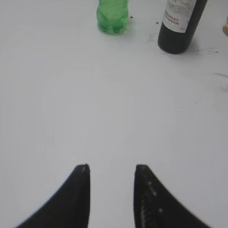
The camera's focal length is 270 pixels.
Measured only along the gripper's pointing direction, how far away from the fingertips is the wine bottle seen at column 182, row 20?
Around 354 mm.
If I want the fingers aimed exactly at the wine bottle seen at column 182, row 20, how do I shift them without going forward?
Right 114 mm, up 61 mm.
